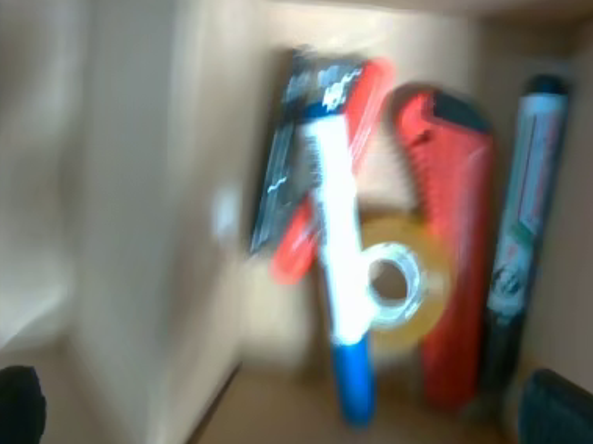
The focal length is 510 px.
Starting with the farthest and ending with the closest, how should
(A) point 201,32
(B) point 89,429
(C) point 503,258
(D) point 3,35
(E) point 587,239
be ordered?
(D) point 3,35 > (C) point 503,258 > (B) point 89,429 > (E) point 587,239 > (A) point 201,32

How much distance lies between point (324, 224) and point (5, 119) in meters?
0.180

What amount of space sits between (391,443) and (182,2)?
0.192 m

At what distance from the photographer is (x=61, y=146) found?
25.9 centimetres

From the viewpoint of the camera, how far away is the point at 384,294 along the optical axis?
9.37 inches

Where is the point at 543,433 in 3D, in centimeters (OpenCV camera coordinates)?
(4.2, 3.6, 8.9)

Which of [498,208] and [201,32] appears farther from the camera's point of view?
[498,208]

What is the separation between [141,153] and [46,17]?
12.7 cm

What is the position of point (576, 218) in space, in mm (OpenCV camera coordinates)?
(106, -2, 197)

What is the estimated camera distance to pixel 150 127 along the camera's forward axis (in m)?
0.171

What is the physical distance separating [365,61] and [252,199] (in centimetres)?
8.0

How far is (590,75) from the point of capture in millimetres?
200

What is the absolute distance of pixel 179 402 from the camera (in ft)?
0.607

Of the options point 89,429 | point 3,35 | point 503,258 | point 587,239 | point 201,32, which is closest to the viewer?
point 201,32

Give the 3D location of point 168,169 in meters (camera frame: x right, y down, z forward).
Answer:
(-0.041, -0.017, 0.161)

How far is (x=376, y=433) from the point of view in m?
0.225

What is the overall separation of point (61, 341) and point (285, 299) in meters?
0.131

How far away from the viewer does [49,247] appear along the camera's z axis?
0.885 ft

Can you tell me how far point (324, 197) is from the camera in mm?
221

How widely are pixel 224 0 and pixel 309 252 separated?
11.5 cm

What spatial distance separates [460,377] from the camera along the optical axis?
239 millimetres

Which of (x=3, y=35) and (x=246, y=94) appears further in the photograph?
(x=3, y=35)
